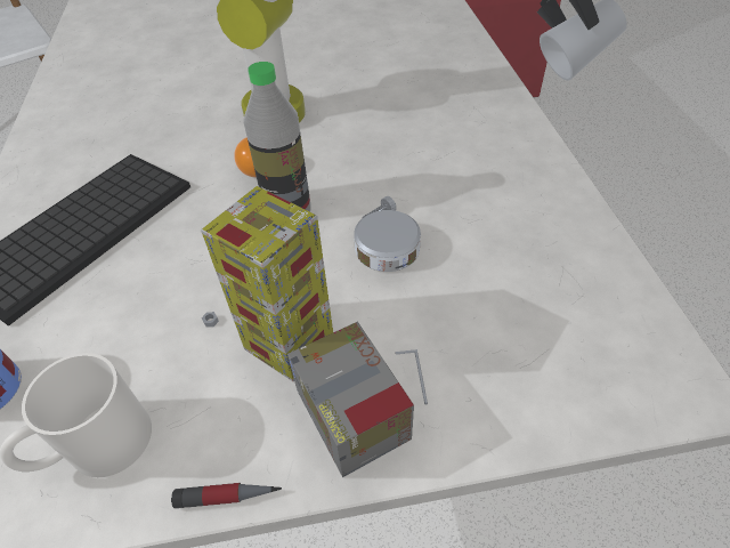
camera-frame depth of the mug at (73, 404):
548mm
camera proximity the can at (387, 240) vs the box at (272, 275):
the box
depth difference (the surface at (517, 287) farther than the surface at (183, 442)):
117mm
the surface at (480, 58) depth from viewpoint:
1038mm
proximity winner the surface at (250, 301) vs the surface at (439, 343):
the surface at (250, 301)
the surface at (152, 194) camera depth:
783mm
